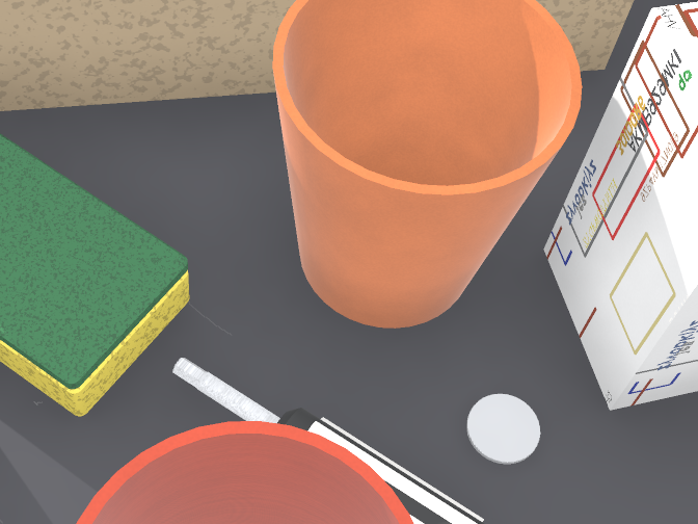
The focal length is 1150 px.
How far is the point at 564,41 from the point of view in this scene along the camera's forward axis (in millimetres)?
341

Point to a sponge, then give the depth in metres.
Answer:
(34,269), 0.367 metres

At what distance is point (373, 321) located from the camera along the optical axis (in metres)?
0.396

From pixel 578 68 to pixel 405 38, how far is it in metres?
0.065

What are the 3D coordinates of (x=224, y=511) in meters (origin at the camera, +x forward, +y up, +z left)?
(0.299, -0.065, 0.032)

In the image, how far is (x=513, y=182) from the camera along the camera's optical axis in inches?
12.32

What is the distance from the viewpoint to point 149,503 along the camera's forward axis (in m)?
0.270

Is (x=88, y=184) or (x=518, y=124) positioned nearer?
(x=518, y=124)

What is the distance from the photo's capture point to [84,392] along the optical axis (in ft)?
1.179

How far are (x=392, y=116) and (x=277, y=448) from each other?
6.71 inches

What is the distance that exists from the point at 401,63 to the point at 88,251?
0.394 feet

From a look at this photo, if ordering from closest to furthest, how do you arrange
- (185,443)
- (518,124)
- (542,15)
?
(185,443) → (542,15) → (518,124)

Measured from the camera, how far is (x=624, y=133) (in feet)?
1.130

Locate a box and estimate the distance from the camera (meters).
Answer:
[697, 206], 0.311 meters

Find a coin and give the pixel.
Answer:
(503, 428)

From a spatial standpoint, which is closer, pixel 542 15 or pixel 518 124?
pixel 542 15

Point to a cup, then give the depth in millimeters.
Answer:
(418, 127), 405 millimeters

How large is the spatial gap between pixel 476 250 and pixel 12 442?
0.521 ft

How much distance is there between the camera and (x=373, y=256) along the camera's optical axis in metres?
0.348

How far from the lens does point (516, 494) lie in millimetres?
372

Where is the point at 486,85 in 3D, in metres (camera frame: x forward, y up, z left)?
(0.378, 0.058, -0.045)
